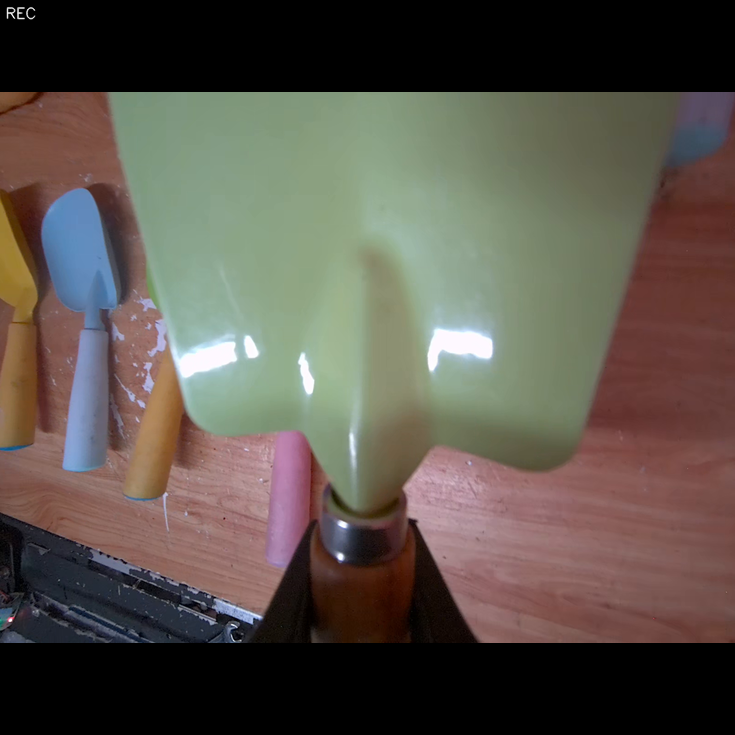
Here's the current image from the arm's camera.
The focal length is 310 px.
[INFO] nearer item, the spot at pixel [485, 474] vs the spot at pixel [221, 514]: the spot at pixel [485, 474]
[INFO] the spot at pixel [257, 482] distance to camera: 22.3 centimeters
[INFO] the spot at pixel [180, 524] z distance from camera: 25.0 centimeters
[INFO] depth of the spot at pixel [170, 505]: 25.1 centimeters
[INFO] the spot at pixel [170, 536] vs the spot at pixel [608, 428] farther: the spot at pixel [170, 536]
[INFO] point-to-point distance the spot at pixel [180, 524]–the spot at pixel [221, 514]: 4.4 centimeters
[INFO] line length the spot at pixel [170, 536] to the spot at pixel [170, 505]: 2.5 centimeters
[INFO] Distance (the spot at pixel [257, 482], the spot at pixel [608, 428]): 21.6 centimeters
